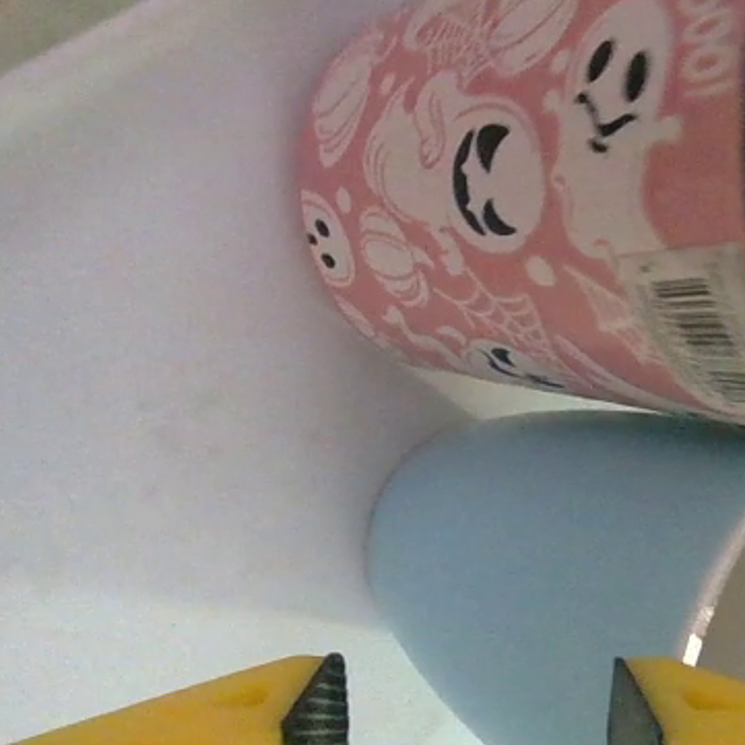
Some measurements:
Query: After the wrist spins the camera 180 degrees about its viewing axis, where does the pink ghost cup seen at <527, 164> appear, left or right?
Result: Left
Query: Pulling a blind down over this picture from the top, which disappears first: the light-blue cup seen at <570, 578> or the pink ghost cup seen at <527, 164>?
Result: The pink ghost cup
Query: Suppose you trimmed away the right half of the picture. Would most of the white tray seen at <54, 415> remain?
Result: Yes
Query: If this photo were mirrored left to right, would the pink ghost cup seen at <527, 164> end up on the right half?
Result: No
